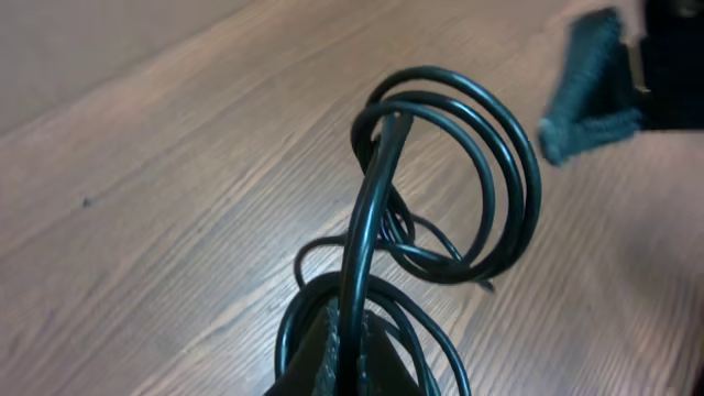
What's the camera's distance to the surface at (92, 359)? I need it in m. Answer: 0.323 m, roughly.
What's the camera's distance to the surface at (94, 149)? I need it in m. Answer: 0.434 m, roughly.
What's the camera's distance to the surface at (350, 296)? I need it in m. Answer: 0.084 m, roughly.
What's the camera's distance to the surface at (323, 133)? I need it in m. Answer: 0.459 m, roughly.
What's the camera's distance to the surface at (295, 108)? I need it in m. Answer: 0.478 m, roughly.
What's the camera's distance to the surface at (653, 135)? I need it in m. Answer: 0.479 m, roughly.
